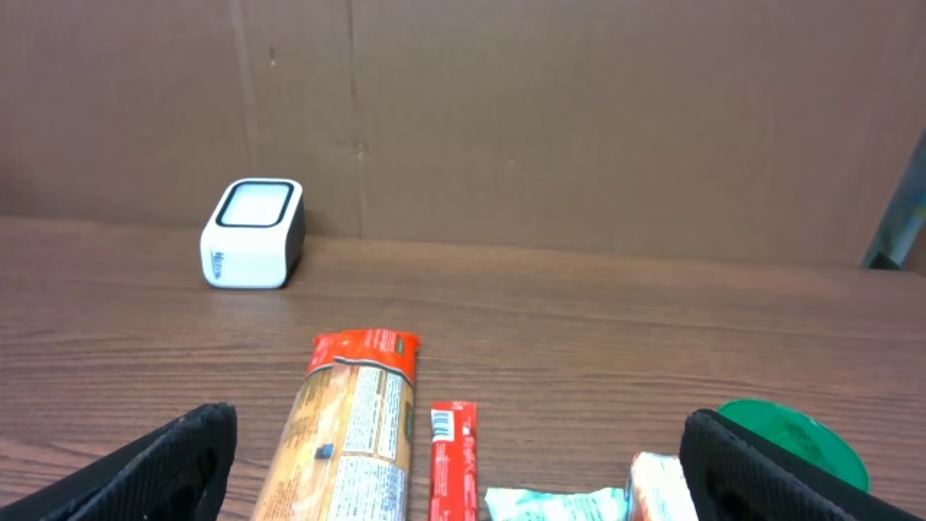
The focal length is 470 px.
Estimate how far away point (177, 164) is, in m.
0.635
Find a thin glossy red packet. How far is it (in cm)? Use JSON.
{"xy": [455, 492], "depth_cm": 27.6}
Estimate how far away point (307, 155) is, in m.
0.612
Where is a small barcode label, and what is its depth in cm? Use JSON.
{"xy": [442, 417], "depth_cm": 33.8}
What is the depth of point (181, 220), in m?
0.672
